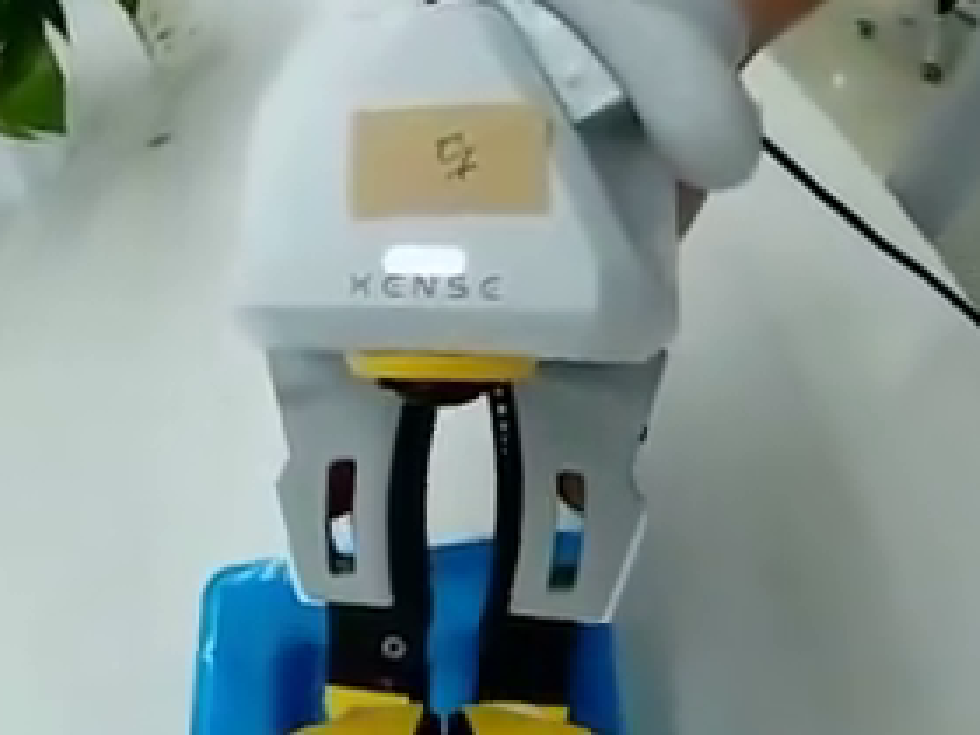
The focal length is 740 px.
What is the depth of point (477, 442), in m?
0.31
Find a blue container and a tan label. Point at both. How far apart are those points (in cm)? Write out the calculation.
Blue container: pixel (264, 642), depth ~ 23.4 cm
Tan label: pixel (467, 159), depth ~ 9.1 cm
Offset across the image ~ 13.3 cm
Depth offset = 23.4 - 9.1 = 14.3 cm
Straight-line distance = sqrt(offset across the image**2 + depth offset**2) = sqrt(13.3**2 + 14.3**2) = 19.5 cm
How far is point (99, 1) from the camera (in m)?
0.90
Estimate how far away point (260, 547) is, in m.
0.29
